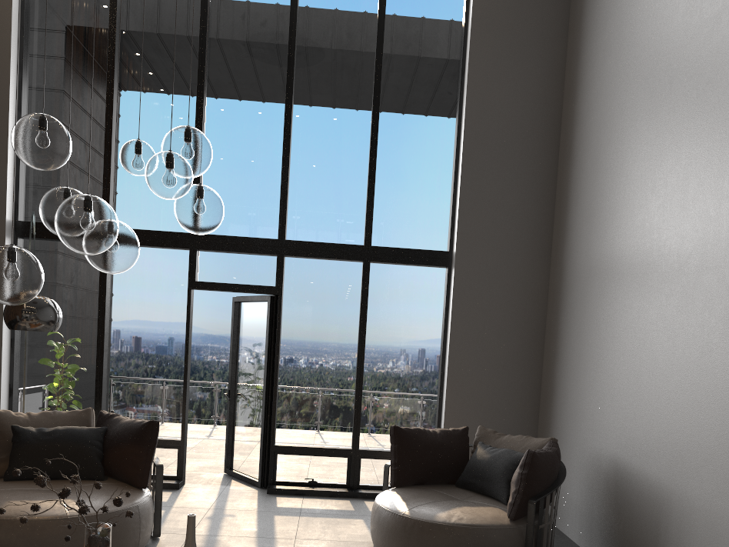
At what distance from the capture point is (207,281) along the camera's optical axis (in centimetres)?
674

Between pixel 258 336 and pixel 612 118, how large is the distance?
388 centimetres

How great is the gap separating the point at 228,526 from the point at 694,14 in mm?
4835

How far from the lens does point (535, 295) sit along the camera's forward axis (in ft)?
22.0

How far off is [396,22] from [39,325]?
4788 mm

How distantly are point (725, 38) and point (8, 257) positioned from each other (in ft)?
12.7

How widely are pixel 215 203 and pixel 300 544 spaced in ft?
9.22

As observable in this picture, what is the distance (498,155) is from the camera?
22.4ft

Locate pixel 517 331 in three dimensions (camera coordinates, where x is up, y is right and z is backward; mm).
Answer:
(-579, 1524, -6667)

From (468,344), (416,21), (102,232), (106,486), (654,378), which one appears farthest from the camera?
(416,21)

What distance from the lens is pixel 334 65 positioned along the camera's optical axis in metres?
7.12

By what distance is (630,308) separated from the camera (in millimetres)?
4813

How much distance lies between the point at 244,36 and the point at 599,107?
349 cm

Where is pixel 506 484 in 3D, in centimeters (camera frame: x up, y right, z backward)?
(-156, 106, -482)

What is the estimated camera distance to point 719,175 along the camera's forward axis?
389 centimetres

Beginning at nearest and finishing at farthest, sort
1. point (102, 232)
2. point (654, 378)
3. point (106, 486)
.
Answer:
1. point (102, 232)
2. point (654, 378)
3. point (106, 486)

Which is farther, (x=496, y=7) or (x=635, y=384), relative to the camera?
(x=496, y=7)

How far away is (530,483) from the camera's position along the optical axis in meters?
4.40

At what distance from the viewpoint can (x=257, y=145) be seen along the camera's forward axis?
23.0 ft

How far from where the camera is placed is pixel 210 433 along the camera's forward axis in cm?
1026

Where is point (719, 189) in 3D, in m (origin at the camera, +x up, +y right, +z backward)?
(0.46, 1.98, -3.86)

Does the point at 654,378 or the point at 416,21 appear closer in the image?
the point at 654,378
